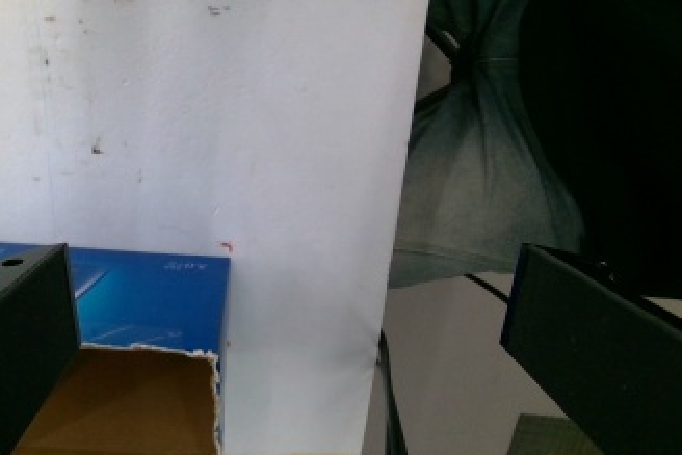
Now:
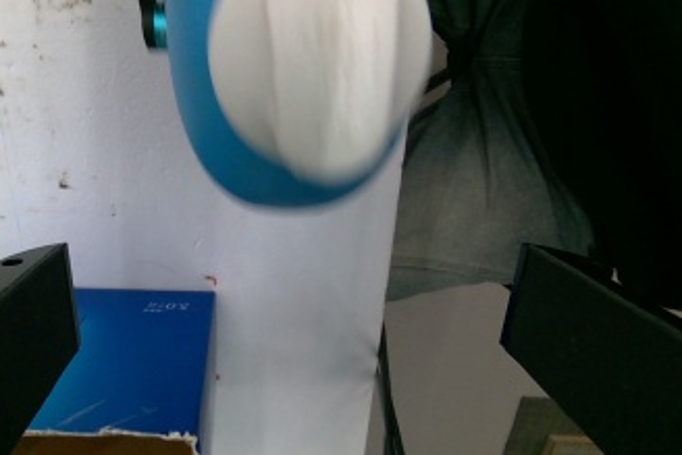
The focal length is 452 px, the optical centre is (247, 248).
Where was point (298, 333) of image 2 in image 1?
[306, 302]
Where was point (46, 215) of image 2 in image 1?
[78, 178]
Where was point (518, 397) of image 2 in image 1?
[517, 414]
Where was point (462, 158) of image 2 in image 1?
[462, 151]
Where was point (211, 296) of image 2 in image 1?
[226, 261]
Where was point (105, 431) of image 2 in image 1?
[135, 345]
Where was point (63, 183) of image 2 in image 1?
[96, 149]
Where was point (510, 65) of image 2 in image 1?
[507, 66]
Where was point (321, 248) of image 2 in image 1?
[330, 220]
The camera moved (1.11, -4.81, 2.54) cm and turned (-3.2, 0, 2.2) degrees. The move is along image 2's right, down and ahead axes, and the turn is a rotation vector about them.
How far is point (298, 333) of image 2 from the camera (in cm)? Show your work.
Match in image 1: (306, 302)
Lens distortion: small
Without the rotation = (306, 302) rotated by (3.2, 0, -2.2) degrees = (307, 274)
Shift in y = 274 − 333 = -59 px
Pixels from centre = 274 − 248 = 26 px
Depth = (focal length × move down − pixels from centre × move ahead) / shift = (452 × (-4.81) − 26 × 2.54) / (-59) = (-2174.12 − 66.04) / (-59) = -2240.16 / (-59) = 38.0 cm
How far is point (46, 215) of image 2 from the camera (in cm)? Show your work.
Match in image 1: (78, 178)
Lens distortion: small
Without the rotation = (78, 178) rotated by (3.2, 0, -2.2) degrees = (73, 159)
Shift in y = 159 − 215 = -56 px
Pixels from centre = 159 − 248 = -89 px
Depth = (focal length × move down − pixels from centre × move ahead) / shift = (452 × (-4.81) − (-89) × 2.54) / (-56) = (-2174.12 − (-226.06)) / (-56) = -1948.06 / (-56) = 34.8 cm
